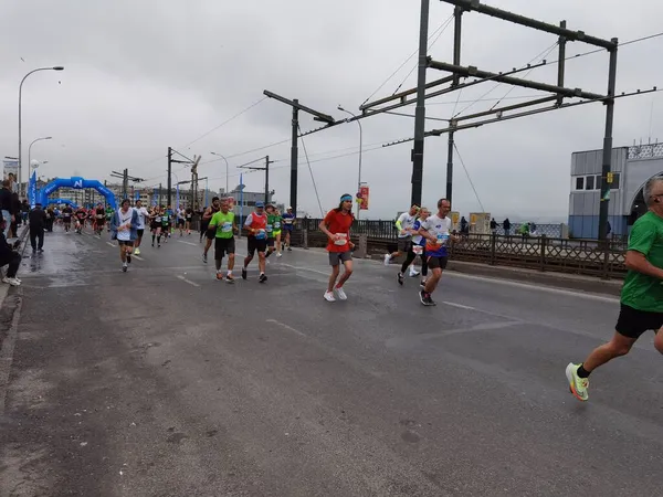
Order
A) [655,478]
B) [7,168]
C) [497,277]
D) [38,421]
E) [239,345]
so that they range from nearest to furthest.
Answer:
[655,478] < [38,421] < [239,345] < [497,277] < [7,168]

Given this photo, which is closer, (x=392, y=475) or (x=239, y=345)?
(x=392, y=475)

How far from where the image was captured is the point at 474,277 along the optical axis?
516 inches

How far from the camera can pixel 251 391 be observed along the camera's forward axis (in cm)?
436

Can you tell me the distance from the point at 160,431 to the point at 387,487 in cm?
168

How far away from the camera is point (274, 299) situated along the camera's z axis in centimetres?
888

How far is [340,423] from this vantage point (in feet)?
12.2

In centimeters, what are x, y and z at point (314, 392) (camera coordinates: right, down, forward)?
(-15, 124, 434)

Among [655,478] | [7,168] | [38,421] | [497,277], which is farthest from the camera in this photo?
[7,168]

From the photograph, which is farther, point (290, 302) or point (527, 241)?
point (527, 241)

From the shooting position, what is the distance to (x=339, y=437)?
3.48 m

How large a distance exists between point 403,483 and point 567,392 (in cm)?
227

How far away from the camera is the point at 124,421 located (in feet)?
12.3

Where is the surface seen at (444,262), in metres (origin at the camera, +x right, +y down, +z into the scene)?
(1.94, 0.24, 8.64)

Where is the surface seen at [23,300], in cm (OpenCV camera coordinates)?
(-512, 87, 840)

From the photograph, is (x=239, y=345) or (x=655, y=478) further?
(x=239, y=345)

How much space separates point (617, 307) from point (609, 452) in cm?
650

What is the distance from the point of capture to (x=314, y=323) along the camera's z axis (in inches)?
278

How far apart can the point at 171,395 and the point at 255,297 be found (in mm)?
4849

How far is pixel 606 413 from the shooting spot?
13.1ft

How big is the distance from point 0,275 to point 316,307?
6.81 meters

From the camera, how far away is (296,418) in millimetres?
3814

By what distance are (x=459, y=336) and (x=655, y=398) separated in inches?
94.8
